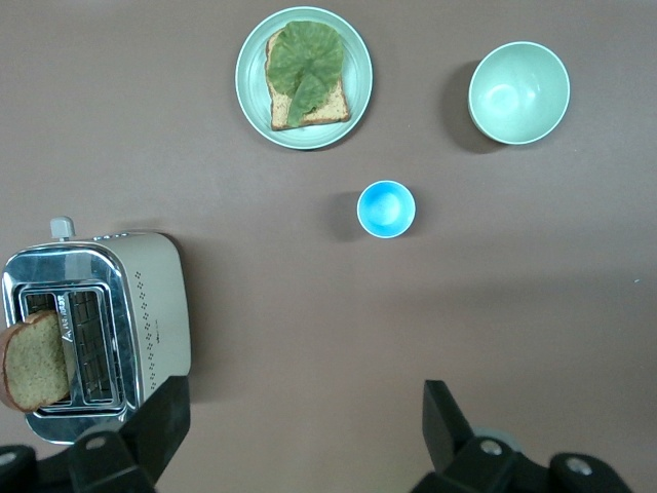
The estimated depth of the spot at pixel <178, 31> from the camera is 23 in.
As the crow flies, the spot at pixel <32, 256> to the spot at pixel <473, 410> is 26 in.
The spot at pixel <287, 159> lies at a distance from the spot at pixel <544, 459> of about 25 in.
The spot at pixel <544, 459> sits 26 in from the camera.
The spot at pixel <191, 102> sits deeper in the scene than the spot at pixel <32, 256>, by 6 in.
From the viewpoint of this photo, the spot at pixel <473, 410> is 26 in away.
